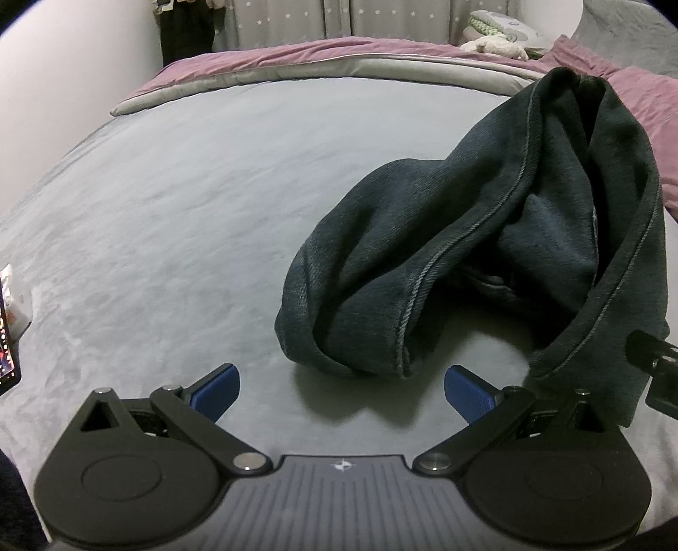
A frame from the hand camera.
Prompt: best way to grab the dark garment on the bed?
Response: Pinch a raised fold and lift.

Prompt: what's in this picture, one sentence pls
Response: A wrist or gripper camera view of a crumpled dark denim garment on a bed with a pale grey sheet.

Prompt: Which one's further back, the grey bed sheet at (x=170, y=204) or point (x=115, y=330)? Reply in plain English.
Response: The grey bed sheet at (x=170, y=204) sits farther back.

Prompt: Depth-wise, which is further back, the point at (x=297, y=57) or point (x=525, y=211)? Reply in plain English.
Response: The point at (x=297, y=57) is the farther one.

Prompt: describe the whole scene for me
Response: A dark denim garment lies bunched up on a bed with a light grey sheet, just beyond the gripper's two blue-tipped fingers. Pink and grey bedding is folded back at the far end, with a patterned curtain behind it. Part of a phone with a lit screen shows at the left edge.

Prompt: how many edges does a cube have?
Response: A cube has 12 edges.

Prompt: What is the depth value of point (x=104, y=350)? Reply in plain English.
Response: I'd estimate 24.7 cm.

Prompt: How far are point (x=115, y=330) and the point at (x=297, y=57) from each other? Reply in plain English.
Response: That's roughly 98.2 cm.

